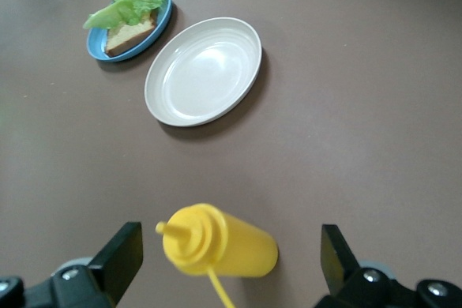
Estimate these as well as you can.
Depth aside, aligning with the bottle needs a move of 13 millimetres left and 27 millimetres down.
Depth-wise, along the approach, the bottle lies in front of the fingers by 39 millimetres.
